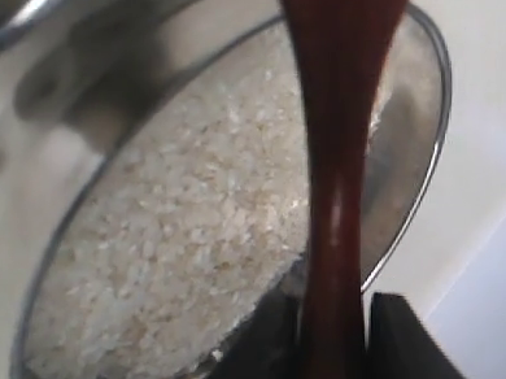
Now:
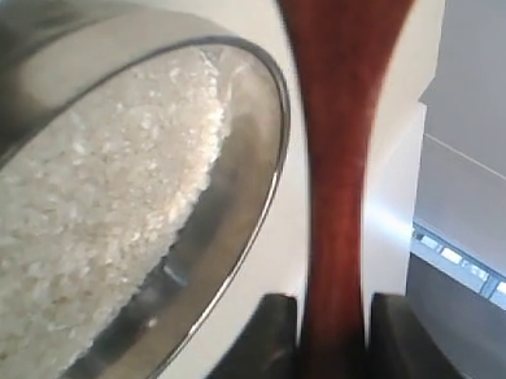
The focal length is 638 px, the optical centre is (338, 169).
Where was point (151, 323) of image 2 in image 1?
hidden
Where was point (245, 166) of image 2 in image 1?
[406, 133]
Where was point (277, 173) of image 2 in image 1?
[440, 141]
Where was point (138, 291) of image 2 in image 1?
[299, 258]
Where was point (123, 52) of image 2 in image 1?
[253, 14]
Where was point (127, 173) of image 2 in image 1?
[283, 141]
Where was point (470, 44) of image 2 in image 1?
out of view
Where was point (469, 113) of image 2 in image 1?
out of view
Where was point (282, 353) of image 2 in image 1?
on the gripper
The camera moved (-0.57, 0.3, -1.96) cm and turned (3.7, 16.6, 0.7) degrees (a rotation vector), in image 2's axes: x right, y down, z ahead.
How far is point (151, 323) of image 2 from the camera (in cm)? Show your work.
In image 1: hidden, so can't triangulate
Depth by eye ≈ 22.8 cm
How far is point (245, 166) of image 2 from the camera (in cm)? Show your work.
In image 1: (406, 133)
Lens distortion: small
Corrected for the turn = (406, 133) rotated by (-3.7, -16.6, -0.7) degrees = (219, 175)
Disparity in x = 219 − 245 = -26 px
Pixels from centre = 219 − 338 = -119 px
Depth = (focal length × move right − pixels from centre × move ahead) ÷ disparity = (638 × (-0.57) − (-119) × (-1.96)) ÷ (-26) = (-363.66 − 233.24) ÷ (-26) = -596.9 ÷ (-26) = 23.0 cm
